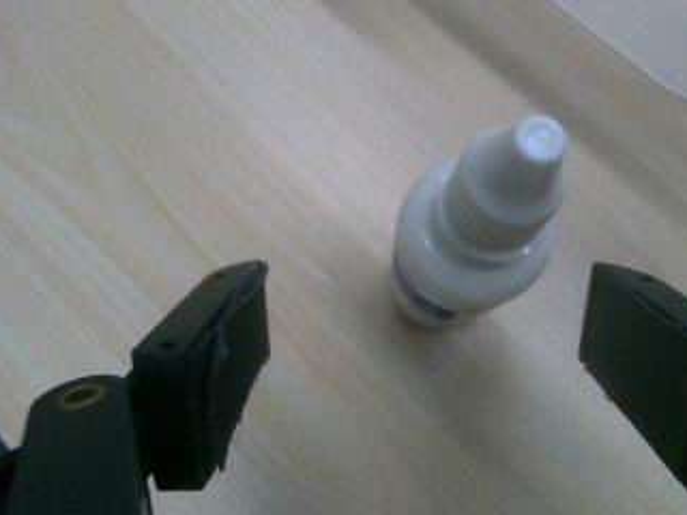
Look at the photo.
Operator: When you look at this picture and think about how far things are from the camera, which would you say is nearer, pixel x=189, y=352 or pixel x=323, y=486?
Robot: Pixel x=189, y=352, by the look of it.
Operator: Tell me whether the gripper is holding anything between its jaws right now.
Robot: No, the jaws are open and not gripping anything.
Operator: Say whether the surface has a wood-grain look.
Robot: Yes, light wood grain.
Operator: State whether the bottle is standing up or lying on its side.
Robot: The bottle is standing upright.
Operator: Distance between pixel x=645, y=292 and the small white dropper bottle at x=475, y=241 please
Robot: Straight line: 3.1 cm.
Operator: Tell me which of pixel x=552, y=445 and pixel x=520, y=82 is more distant from the lens.
Robot: Looks like pixel x=520, y=82.
Operator: At what distance from the camera does the small white dropper bottle at x=475, y=241 appear?
Robot: Roughly 7.4 cm.
